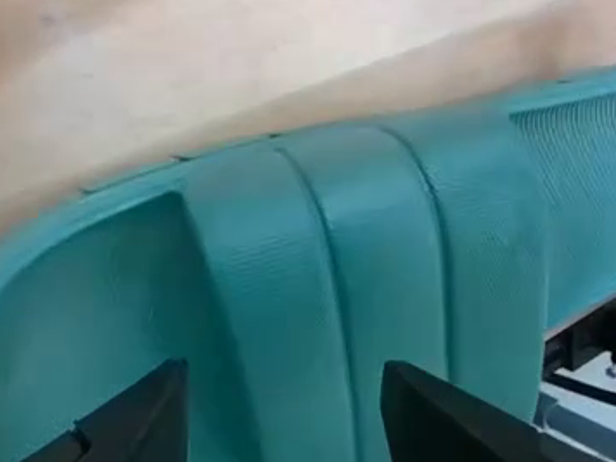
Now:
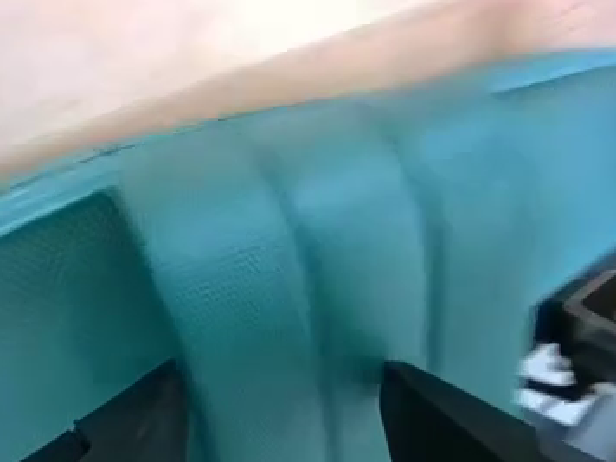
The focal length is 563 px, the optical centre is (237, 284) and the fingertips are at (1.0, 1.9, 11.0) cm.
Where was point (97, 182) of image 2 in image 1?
[168, 185]
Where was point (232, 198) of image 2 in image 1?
[272, 203]
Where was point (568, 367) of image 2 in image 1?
out of view
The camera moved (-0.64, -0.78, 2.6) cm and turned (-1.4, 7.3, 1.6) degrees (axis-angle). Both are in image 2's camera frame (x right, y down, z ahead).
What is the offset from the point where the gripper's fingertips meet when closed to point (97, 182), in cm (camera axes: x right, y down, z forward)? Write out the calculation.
In image 1: (168, 185)
Lens distortion: small, but there's too little parallax to triangulate reliably
Estimated depth ~ 10.5 cm
Right of the camera = (x - centre x) * depth / focal length = (97 - 237) * 10.5 / 563 = -2.6 cm
Down from the camera = (y - centre y) * depth / focal length = (182 - 284) * 10.5 / 563 = -1.9 cm
From the fingertips = (right, down, depth) - fingertips = (-2.6, -1.9, 10.5) - (1.0, 1.9, 11.0) = (-3.6, -3.8, -0.5) cm
Would the fingertips close on that exact spot? no
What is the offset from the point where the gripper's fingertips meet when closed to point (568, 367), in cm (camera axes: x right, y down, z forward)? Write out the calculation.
In image 1: out of view, so can't triangulate
Estimated depth ~ 27.2 cm
Right of the camera ~ 16.2 cm
Down from the camera ~ 4.0 cm
From the fingertips = (right, down, depth) - fingertips = (16.2, 4.0, 27.2) - (1.0, 1.9, 11.0) = (15.2, 2.1, 16.2) cm
Would the fingertips close on that exact spot? no
